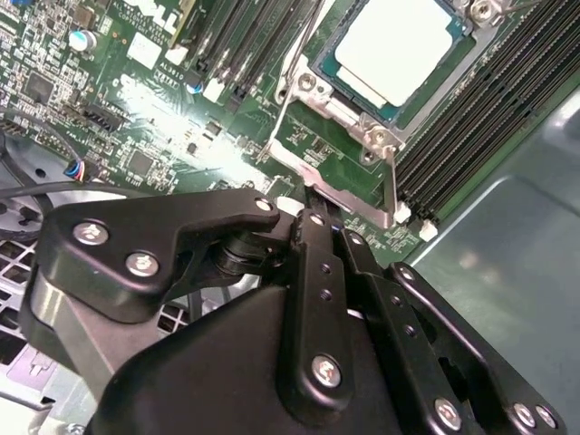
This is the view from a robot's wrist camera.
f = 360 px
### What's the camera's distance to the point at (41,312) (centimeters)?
7 cm.

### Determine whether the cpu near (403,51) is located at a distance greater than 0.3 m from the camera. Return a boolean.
False

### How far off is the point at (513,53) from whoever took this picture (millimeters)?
172 mm.

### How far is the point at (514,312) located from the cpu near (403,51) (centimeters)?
13 cm.

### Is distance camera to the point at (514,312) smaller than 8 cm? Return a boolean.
False

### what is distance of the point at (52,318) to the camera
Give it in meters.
0.07 m.

